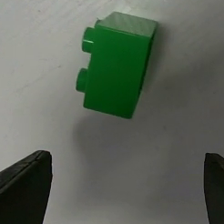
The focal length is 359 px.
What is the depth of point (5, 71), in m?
0.165
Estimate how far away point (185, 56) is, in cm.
15.2
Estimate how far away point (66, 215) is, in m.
0.197
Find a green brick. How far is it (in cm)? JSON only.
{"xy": [119, 65], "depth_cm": 12.5}
